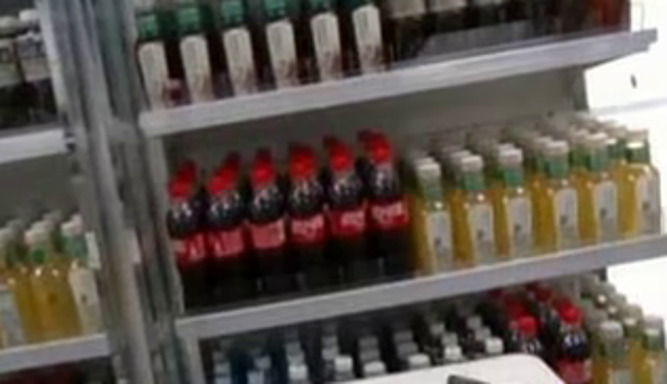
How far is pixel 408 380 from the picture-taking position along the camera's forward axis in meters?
0.663

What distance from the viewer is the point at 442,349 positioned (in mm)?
1267

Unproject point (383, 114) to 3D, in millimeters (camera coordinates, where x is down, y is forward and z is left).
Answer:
(-160, 1503, -102)

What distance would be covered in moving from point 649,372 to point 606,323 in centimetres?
10.9

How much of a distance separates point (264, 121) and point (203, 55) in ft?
0.989

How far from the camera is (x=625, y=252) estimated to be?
3.978 feet

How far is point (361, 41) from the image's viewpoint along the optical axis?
1201 millimetres

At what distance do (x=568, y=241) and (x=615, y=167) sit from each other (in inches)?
5.80

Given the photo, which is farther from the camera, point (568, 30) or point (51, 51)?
point (568, 30)

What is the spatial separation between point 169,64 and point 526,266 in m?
0.695

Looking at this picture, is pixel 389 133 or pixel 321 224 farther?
pixel 389 133

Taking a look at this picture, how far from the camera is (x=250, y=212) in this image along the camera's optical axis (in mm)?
1200

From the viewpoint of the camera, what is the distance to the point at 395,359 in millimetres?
1289

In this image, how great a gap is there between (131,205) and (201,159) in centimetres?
37.7

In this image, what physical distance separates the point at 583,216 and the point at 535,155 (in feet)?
0.439

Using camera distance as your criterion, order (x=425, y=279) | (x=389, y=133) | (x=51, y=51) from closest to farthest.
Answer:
(x=51, y=51)
(x=425, y=279)
(x=389, y=133)

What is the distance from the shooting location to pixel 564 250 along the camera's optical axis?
1226 millimetres

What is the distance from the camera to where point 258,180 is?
1.205 metres

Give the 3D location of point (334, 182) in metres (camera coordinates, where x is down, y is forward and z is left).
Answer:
(-0.014, 1.202, 0.000)

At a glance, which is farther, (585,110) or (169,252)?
(585,110)

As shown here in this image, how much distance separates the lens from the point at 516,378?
2.107 ft

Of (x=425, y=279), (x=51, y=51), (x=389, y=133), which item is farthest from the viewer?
(x=389, y=133)

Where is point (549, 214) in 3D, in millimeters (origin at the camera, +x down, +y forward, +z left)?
(40, 1211, -366)
